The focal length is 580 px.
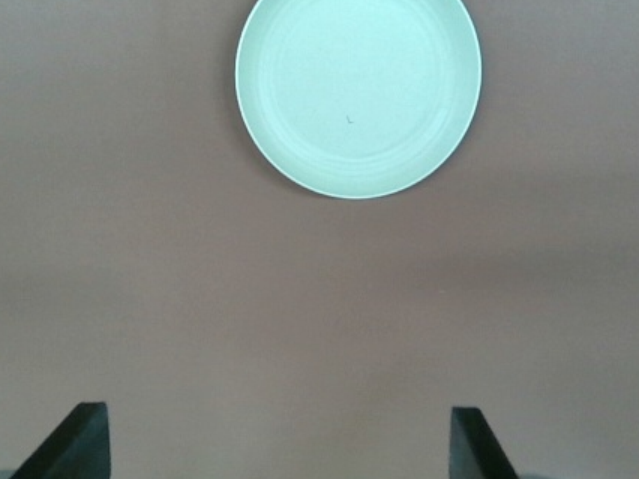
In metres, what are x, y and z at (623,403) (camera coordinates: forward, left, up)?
(0.648, -0.337, -0.181)

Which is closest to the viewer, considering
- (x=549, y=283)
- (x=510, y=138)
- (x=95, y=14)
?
(x=95, y=14)

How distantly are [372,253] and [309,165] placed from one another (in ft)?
0.36

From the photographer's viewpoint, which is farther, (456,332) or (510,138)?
(456,332)

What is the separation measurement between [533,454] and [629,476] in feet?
0.40

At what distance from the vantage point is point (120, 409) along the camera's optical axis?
63.5 centimetres

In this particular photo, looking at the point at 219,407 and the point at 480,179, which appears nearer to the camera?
the point at 480,179

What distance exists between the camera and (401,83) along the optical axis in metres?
0.54

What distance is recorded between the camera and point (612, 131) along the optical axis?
1.841 ft

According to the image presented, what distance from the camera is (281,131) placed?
545mm

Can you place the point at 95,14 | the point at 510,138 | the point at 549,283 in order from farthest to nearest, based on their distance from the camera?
1. the point at 549,283
2. the point at 510,138
3. the point at 95,14

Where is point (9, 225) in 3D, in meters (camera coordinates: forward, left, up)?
(0.575, 0.308, 0.014)

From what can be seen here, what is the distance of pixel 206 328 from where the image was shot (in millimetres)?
609

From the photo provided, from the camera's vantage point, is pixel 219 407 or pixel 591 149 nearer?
pixel 591 149

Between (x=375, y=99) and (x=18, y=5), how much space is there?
0.34m

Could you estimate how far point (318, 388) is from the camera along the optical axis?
63.2 centimetres

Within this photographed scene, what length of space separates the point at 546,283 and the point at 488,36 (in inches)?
10.14

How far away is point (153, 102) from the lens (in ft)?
1.78

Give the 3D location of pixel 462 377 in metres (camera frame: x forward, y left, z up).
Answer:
(0.633, -0.154, -0.148)

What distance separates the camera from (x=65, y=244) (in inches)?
22.91

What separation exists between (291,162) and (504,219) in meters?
0.22

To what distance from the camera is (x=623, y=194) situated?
1.900 ft

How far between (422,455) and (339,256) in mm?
254
